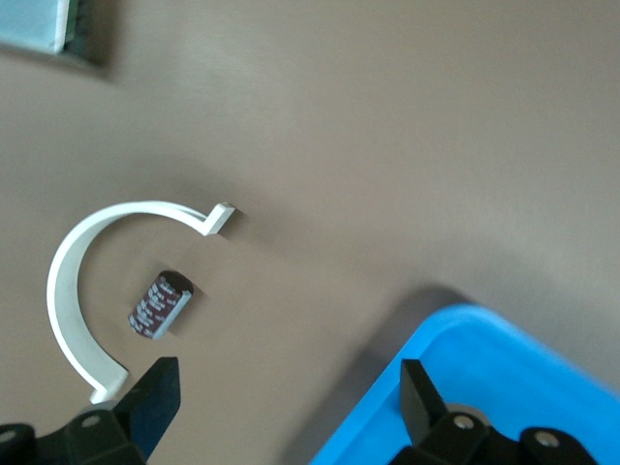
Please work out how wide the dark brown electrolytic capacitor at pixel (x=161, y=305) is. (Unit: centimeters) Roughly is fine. 3 centimeters
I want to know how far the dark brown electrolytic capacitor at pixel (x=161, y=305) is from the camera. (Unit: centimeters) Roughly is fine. 28 centimeters
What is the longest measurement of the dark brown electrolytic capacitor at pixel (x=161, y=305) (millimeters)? 52 millimeters
